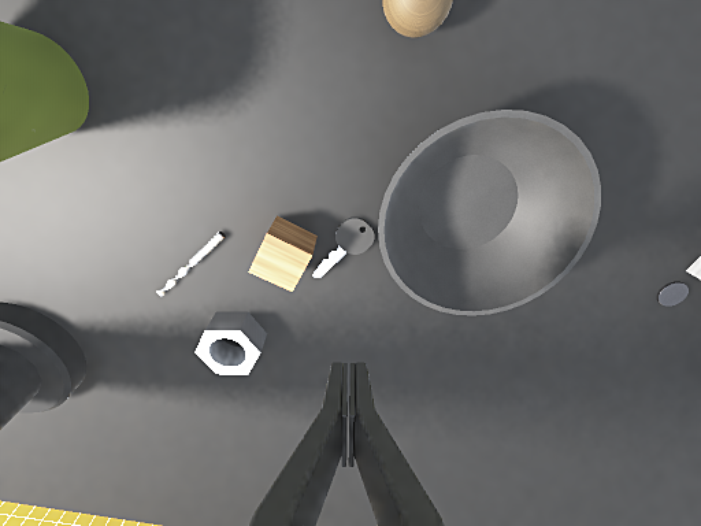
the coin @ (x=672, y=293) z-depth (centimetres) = 23.3
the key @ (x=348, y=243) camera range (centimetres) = 21.9
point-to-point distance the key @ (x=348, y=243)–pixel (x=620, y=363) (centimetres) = 22.3
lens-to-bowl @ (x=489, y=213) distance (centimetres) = 20.8
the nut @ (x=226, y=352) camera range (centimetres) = 25.4
